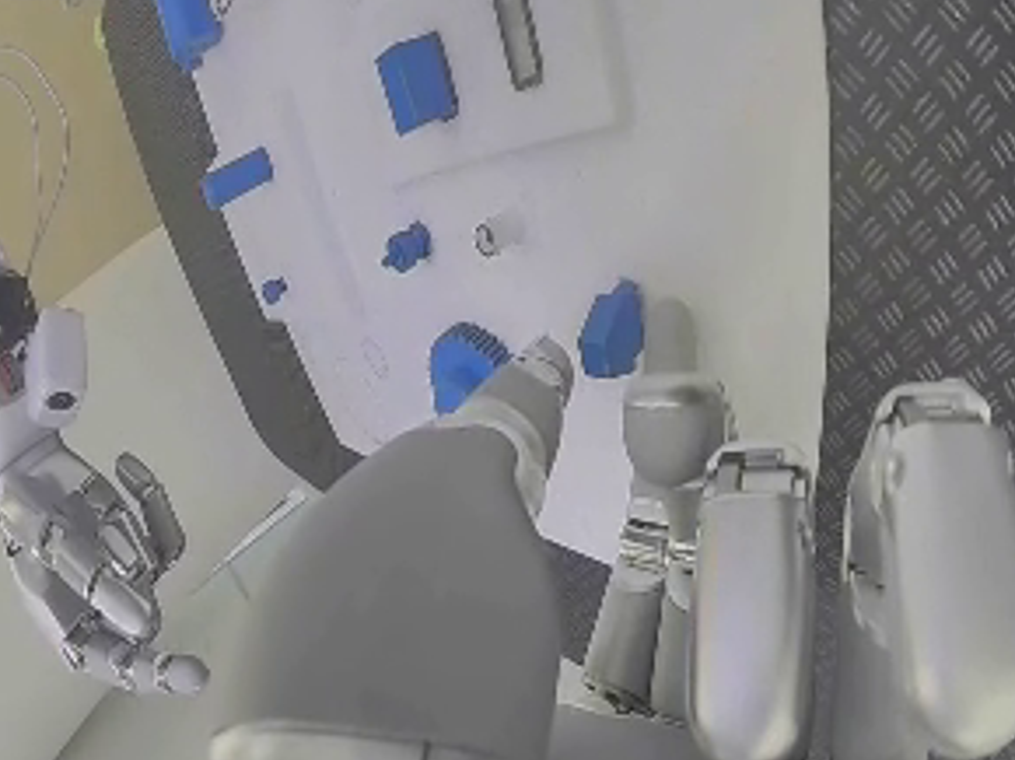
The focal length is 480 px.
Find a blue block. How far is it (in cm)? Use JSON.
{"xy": [414, 75], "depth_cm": 12.3}
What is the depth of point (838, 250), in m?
0.106
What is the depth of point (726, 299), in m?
0.130
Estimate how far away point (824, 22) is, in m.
0.080
